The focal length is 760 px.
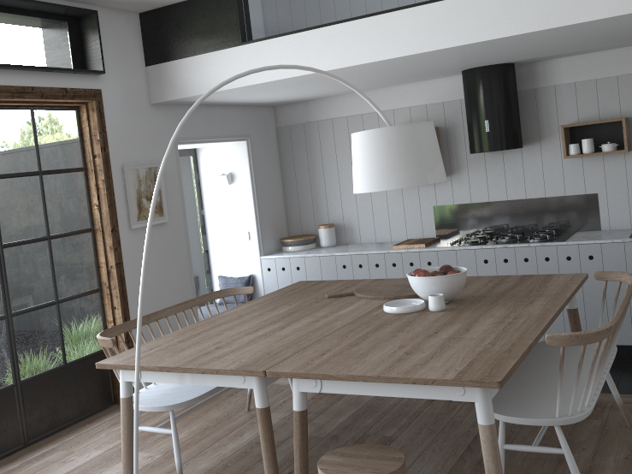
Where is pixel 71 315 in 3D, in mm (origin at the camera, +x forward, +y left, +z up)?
(5063, 1662, -533)

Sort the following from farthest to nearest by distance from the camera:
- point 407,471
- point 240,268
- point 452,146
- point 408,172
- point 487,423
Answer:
point 240,268 → point 452,146 → point 407,471 → point 408,172 → point 487,423

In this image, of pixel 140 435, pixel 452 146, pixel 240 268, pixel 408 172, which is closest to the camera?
pixel 408 172

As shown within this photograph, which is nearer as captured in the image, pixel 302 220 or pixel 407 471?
pixel 407 471

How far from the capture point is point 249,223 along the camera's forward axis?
7006 millimetres

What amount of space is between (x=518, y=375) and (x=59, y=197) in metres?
3.15

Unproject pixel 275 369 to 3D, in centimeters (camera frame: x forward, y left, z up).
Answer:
(307, 16, -53)

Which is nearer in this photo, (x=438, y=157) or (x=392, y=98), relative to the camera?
(x=438, y=157)

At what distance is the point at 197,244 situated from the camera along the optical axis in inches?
281

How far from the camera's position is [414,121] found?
6.74 meters

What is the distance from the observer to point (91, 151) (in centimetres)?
520

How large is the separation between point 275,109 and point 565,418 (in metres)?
4.93

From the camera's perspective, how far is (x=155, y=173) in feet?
18.6

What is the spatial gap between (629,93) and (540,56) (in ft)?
2.54

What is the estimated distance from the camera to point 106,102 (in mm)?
5255

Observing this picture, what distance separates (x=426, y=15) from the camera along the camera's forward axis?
4635 mm

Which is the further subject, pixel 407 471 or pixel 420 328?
pixel 407 471

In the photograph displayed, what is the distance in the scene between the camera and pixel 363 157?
356 centimetres

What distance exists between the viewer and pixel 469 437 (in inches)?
164

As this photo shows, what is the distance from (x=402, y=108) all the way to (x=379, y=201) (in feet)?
2.86

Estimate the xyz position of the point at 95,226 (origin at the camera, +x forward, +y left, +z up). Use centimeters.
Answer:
(528, 157, 8)

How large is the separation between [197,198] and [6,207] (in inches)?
105

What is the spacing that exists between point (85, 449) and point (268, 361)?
6.38ft
